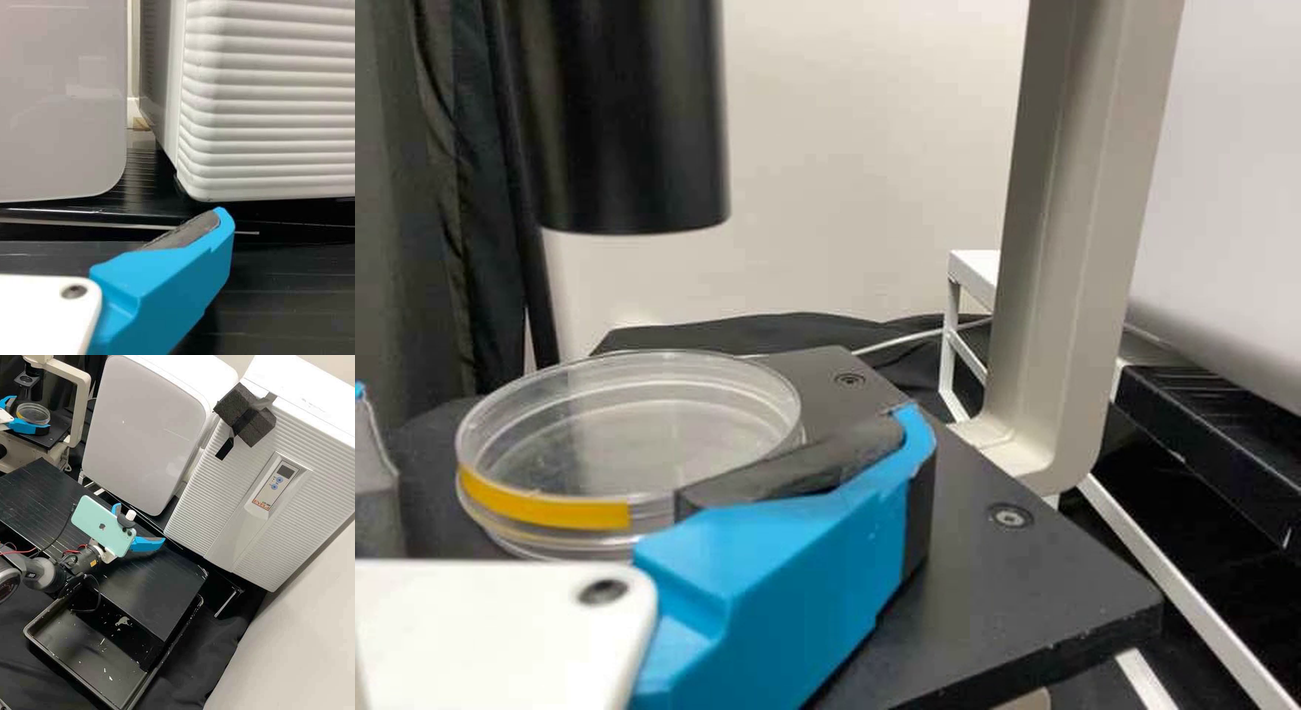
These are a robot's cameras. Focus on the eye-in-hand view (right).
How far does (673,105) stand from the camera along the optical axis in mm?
133

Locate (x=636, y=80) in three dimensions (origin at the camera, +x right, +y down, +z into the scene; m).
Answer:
(-0.036, -0.052, 0.129)

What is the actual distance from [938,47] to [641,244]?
470 millimetres

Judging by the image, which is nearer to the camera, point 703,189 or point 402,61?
point 703,189

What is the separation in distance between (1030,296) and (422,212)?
72.6 centimetres

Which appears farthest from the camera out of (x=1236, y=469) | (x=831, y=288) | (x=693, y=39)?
(x=831, y=288)

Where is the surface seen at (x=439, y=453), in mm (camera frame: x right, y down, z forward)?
(-116, 31, 202)

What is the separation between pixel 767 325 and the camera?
94.2cm

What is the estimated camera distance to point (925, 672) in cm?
13.0

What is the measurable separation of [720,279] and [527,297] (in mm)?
251

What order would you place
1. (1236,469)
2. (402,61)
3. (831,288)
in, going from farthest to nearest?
(831,288)
(402,61)
(1236,469)

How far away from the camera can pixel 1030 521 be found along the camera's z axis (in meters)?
0.179

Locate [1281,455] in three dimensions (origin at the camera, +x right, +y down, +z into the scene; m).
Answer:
(0.188, 0.043, 0.273)

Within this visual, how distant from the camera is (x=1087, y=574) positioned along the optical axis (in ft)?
0.521

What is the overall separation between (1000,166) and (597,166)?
88.6cm

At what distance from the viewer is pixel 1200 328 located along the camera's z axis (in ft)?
1.002

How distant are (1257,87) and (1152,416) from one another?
0.157 m

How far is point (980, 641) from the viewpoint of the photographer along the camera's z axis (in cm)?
13.8

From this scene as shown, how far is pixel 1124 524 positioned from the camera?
1.238ft

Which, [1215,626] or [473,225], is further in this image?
[473,225]

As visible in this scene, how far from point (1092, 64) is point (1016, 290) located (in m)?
0.076

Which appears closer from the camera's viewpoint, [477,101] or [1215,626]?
[1215,626]

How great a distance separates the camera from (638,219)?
5.40 inches
